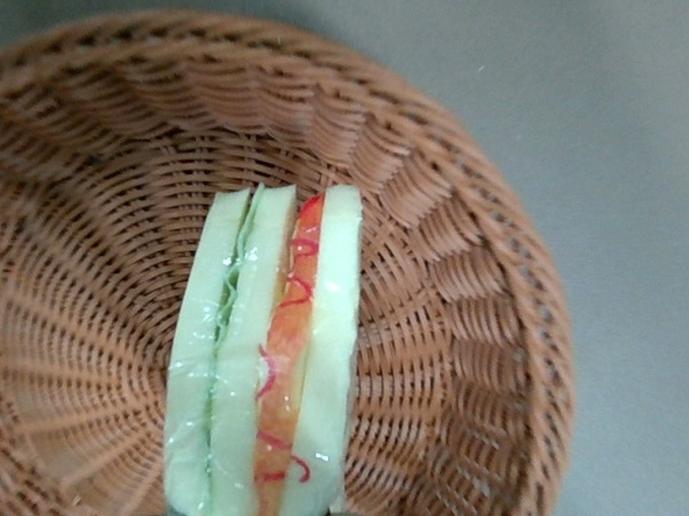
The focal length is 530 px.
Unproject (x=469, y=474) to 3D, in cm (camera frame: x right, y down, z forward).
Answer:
(5.4, 9.5, 22.7)

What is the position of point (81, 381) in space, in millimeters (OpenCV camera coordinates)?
(-124, 58, 241)

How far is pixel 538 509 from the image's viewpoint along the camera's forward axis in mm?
202

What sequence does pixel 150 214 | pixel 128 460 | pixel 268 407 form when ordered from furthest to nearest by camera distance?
pixel 128 460 → pixel 150 214 → pixel 268 407

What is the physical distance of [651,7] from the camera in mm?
225

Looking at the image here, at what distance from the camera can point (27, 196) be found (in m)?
0.22

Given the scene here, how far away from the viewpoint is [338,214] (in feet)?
0.52

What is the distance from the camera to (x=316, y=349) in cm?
13.3

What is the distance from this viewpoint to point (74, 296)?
232 millimetres

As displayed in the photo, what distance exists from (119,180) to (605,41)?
213mm

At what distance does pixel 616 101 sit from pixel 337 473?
0.20 m

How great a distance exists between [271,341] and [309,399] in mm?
17

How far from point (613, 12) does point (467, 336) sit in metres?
0.15

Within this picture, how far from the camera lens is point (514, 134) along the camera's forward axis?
23.4cm

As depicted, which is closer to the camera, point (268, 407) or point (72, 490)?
point (268, 407)

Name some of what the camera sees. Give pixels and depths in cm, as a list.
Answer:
- basket (37, 305): 23.4 cm
- sandwich (268, 402): 12.5 cm

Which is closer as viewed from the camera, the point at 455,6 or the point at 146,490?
the point at 455,6

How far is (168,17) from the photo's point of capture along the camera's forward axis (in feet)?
0.57
